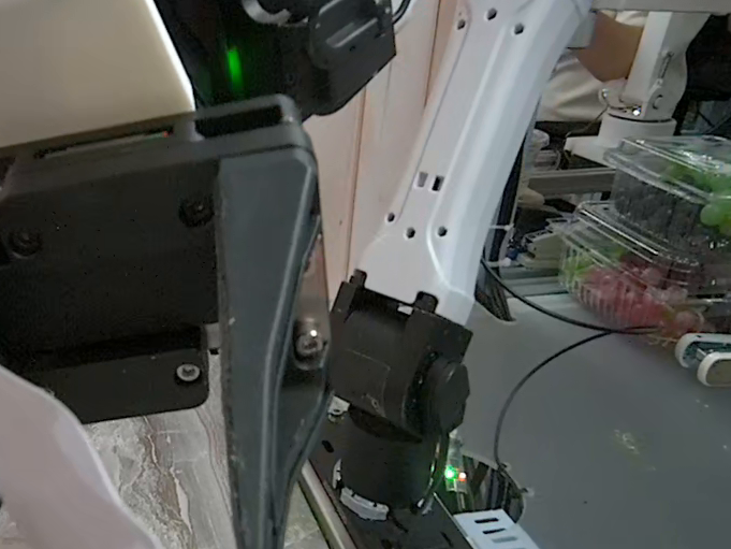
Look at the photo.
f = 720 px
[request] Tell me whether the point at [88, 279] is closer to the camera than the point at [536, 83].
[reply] yep
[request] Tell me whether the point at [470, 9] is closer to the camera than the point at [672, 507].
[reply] yep
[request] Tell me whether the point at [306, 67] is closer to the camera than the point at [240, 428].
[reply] nope
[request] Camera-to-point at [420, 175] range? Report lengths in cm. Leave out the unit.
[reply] 46.2
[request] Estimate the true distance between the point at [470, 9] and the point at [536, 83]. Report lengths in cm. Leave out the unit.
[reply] 5.5
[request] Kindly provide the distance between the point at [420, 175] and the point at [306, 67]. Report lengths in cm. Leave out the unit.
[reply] 21.2
